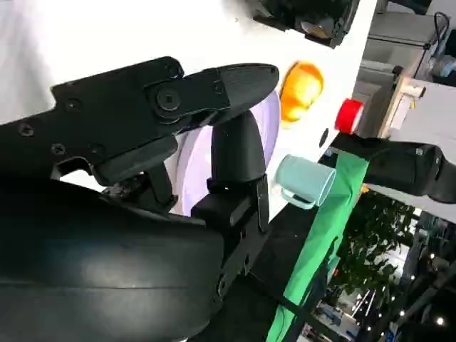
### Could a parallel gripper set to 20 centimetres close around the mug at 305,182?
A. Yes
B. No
A

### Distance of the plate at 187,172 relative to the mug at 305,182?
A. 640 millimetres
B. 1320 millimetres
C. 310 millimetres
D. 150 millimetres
C

